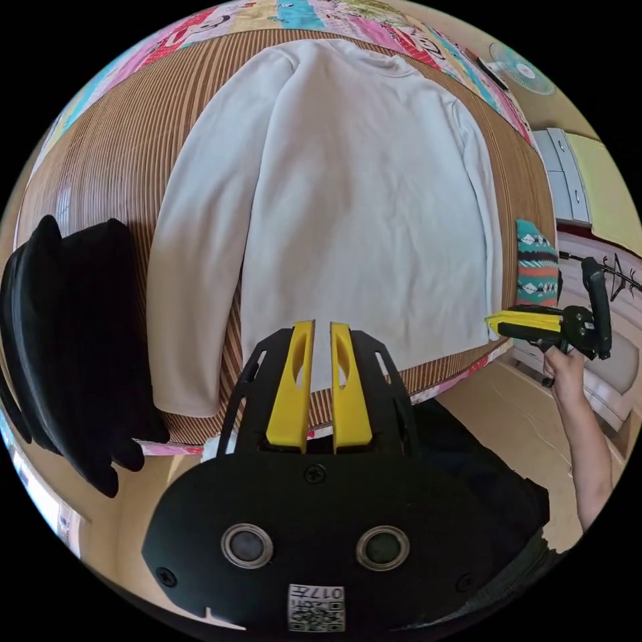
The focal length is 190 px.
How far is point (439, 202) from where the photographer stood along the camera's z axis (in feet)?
0.829

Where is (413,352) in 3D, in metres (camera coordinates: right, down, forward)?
(0.169, 0.050, 0.334)

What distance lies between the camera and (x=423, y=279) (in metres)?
0.295

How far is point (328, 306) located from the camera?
26.3 centimetres

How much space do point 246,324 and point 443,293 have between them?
347 mm

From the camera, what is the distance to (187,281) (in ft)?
0.656

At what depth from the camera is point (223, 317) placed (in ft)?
0.740

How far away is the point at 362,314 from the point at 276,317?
12.8 cm

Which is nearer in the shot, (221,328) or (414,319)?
(221,328)

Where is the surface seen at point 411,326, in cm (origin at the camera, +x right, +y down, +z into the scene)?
(15.5, -0.1, 31.6)

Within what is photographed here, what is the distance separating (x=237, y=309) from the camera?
23.6cm

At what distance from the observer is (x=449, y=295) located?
12.56 inches

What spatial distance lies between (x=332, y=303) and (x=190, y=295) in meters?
0.196

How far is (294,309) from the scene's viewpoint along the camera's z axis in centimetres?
24.9

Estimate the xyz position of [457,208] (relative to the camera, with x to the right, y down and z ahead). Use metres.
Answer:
(0.246, -0.219, 0.256)

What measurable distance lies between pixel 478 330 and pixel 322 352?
384 mm

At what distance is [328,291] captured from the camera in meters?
0.257

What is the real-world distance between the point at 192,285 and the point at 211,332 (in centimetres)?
6.7

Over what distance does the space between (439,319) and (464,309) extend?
0.263 ft
